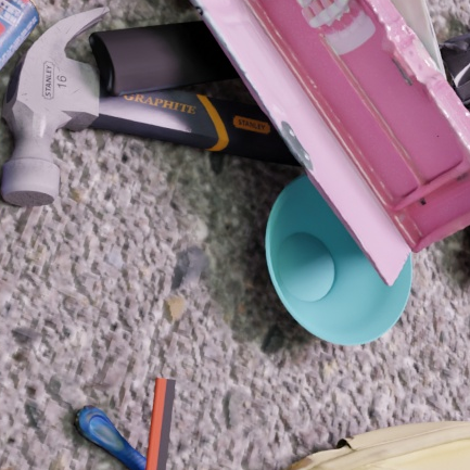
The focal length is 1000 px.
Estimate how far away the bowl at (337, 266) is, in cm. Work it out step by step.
Edge pixels: (269, 214), (400, 317)
Actual span ≈ 11.7 cm
Span in the image = √((400 - 269)² + (317 - 214)²) = 167 px
Depth = focal length · actual span / span in the image = 1000 · 11.7 / 167 = 70.1 cm
